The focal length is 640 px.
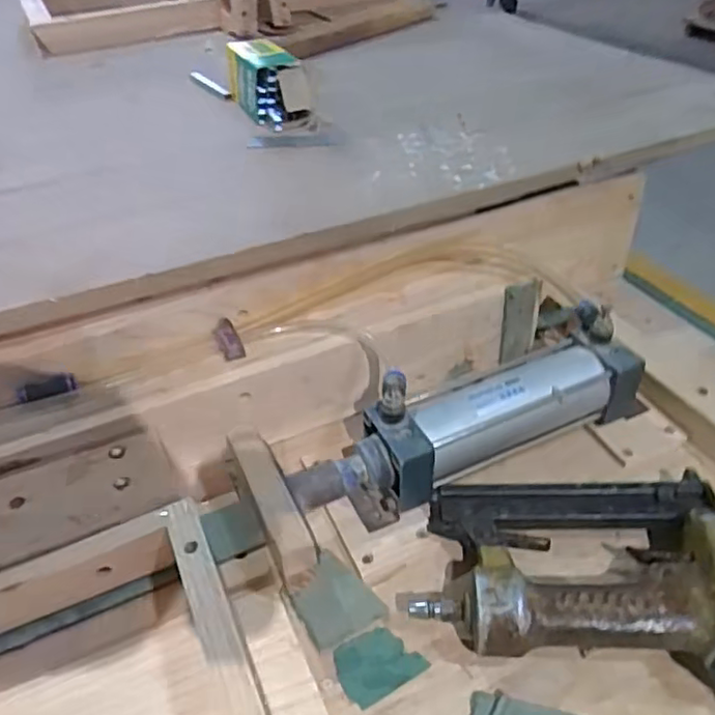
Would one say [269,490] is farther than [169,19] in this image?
No

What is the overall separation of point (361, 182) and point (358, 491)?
0.27 m

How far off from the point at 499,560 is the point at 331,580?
0.12 meters

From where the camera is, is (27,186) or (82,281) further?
(27,186)

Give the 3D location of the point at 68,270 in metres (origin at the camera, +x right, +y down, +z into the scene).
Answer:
(-0.218, -0.065, 0.486)

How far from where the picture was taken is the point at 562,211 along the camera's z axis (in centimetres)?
62.5

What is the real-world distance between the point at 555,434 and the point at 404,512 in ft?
0.47

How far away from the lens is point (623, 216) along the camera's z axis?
2.164ft

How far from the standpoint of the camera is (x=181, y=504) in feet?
1.37

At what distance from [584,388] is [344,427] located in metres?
0.20

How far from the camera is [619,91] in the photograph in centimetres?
71.3

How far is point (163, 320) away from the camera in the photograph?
50.0cm

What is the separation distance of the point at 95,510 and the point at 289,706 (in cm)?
17.4

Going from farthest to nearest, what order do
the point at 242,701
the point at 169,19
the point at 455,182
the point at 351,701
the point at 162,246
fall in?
the point at 169,19 > the point at 455,182 > the point at 162,246 > the point at 351,701 > the point at 242,701

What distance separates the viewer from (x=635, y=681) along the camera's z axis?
38.6cm

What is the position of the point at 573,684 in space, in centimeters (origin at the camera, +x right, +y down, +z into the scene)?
(13.0, 19.7, 38.6)

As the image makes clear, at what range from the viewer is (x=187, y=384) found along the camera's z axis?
1.596ft

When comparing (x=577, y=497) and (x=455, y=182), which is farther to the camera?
(x=455, y=182)

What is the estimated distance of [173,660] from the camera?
39.4 cm

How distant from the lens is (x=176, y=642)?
1.318 ft

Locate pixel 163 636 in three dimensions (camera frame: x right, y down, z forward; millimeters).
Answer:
(-123, 176, 405)

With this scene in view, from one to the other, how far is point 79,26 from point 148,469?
0.82 m

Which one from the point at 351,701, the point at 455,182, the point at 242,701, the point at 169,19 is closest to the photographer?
the point at 242,701
